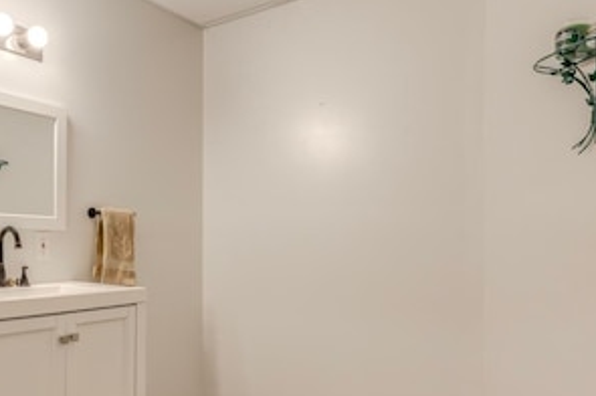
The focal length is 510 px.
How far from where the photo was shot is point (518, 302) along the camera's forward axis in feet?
7.10

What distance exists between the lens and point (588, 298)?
191cm

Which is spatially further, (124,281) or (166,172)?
(166,172)

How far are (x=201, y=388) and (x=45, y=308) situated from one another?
1.59 meters

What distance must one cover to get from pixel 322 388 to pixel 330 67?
164 cm

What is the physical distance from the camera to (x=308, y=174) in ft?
8.98

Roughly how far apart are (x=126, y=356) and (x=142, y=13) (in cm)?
181

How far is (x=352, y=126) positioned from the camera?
2646mm

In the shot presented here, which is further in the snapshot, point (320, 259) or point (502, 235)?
point (320, 259)

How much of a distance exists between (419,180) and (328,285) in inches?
26.3

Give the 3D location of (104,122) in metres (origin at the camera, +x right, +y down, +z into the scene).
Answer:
(-0.97, -0.37, 2.39)

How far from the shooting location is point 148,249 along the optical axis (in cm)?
260

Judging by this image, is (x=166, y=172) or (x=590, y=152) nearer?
(x=590, y=152)

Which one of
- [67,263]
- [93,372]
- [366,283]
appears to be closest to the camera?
[93,372]

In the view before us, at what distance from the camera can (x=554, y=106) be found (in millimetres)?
2087

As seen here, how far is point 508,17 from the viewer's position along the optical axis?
2.29 meters

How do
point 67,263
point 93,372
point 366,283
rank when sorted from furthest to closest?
1. point 366,283
2. point 67,263
3. point 93,372

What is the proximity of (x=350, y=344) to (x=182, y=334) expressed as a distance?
0.94m

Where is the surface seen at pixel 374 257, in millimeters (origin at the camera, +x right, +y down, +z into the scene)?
(334, 295, 2546)

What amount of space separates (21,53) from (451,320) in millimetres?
2187

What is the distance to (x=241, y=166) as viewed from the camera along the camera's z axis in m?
2.93

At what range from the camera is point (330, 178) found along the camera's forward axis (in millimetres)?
2677

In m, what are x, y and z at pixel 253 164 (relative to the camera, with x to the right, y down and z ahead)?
(-0.28, -0.18, 2.90)
